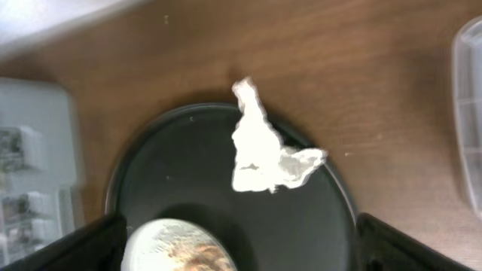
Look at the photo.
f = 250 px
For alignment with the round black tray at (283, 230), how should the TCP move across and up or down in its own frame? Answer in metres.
Right 0.054 metres, down 0.159 metres
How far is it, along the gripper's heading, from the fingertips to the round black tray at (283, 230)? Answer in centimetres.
15.1 centimetres
